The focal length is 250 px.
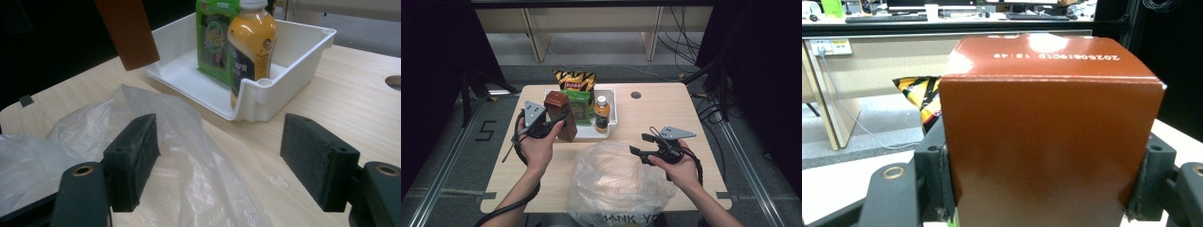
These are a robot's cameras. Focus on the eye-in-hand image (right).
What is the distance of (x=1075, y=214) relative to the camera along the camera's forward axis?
0.082m

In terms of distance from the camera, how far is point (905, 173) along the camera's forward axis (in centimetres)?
7.1

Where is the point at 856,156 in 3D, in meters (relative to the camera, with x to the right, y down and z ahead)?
(-0.864, 0.259, 1.497)

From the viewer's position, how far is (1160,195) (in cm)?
7.5

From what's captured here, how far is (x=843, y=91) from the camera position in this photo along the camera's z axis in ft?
4.705

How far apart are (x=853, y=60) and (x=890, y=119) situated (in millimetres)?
645

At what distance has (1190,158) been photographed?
478 mm

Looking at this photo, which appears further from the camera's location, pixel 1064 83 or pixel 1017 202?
pixel 1017 202

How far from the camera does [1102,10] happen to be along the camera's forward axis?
1.250m

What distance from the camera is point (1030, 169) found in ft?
0.242

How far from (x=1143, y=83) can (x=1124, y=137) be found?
16mm

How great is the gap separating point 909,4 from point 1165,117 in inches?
68.38

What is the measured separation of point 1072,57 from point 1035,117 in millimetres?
22

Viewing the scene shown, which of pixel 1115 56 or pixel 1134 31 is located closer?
pixel 1115 56

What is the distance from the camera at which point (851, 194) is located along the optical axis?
1.287ft

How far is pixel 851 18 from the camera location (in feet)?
4.552

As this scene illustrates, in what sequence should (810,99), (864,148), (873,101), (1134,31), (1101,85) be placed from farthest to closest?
(873,101) > (864,148) > (810,99) > (1134,31) > (1101,85)

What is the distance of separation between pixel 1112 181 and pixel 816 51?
1.600m

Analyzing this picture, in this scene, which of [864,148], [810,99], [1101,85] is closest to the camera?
[1101,85]

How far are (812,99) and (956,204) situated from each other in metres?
1.672

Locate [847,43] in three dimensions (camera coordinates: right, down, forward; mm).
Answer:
(-818, -370, 1321)

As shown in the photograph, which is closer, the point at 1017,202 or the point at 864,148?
the point at 1017,202

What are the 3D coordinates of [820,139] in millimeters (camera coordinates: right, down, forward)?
(-1181, 166, 1642)
